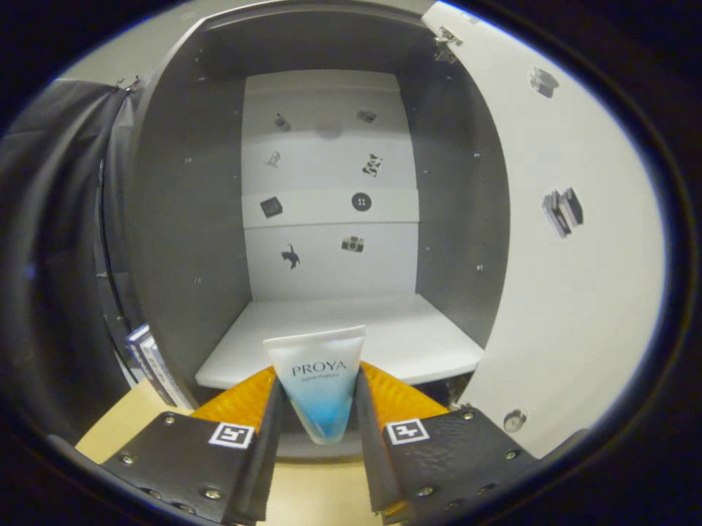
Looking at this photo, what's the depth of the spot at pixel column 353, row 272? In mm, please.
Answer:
474 millimetres
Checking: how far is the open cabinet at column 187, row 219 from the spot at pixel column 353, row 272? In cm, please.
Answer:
32.6 centimetres
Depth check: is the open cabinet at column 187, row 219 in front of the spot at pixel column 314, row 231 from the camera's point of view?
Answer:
Yes
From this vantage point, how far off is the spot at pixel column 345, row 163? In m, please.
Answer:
0.432 metres
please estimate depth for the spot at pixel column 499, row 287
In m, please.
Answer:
0.229 metres
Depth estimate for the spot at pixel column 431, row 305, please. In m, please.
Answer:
0.412 metres
